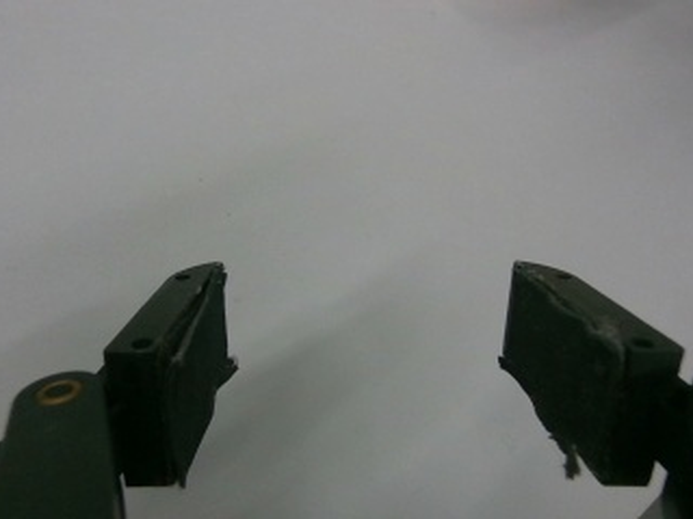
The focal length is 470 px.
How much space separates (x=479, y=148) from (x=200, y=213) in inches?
4.59

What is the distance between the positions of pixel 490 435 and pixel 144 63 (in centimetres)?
18.5

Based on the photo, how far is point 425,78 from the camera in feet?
0.70

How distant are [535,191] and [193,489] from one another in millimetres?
161

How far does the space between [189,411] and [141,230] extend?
0.298ft

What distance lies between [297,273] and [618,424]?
102 millimetres

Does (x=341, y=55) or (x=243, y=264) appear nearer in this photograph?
(x=243, y=264)

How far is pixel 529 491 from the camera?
13.4 cm

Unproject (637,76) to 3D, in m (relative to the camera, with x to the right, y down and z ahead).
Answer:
(0.150, -0.095, 0.247)

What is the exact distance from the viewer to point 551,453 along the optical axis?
0.14 m

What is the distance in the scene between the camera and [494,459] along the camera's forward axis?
13.6 centimetres

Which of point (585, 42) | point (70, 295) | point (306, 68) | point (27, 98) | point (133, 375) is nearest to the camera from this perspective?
point (133, 375)

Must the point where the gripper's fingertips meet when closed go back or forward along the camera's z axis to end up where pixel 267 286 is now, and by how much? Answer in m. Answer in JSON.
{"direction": "forward", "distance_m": 0.034}

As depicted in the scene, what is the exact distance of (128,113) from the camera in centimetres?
17.0

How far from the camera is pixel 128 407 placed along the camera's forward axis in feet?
0.22

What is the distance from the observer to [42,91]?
0.550 feet

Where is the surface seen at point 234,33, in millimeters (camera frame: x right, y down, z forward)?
(-49, -99, 203)

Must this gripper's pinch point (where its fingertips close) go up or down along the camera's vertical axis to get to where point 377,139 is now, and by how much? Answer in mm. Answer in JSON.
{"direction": "up", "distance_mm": 56}

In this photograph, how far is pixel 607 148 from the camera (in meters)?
0.21

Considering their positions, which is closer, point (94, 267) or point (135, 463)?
point (135, 463)

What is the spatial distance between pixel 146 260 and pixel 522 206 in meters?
0.14

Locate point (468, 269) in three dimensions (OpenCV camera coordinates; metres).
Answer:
(0.043, 0.003, 0.167)

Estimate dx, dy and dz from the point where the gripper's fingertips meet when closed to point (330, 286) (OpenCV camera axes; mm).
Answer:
(-11, 1, 39)

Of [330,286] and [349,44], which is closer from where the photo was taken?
[330,286]

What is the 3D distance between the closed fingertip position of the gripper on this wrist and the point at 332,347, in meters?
0.04

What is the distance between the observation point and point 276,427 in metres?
0.13

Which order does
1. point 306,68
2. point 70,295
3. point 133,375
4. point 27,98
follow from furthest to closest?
point 306,68, point 27,98, point 70,295, point 133,375
